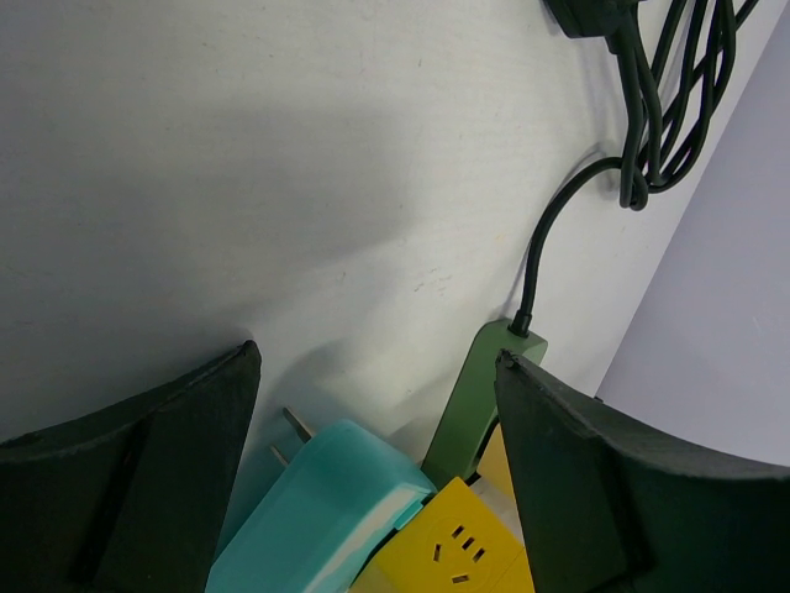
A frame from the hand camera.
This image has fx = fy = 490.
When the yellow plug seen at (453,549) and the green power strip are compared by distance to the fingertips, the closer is the yellow plug.
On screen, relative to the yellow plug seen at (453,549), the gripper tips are higher.
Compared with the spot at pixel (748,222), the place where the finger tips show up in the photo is lower.
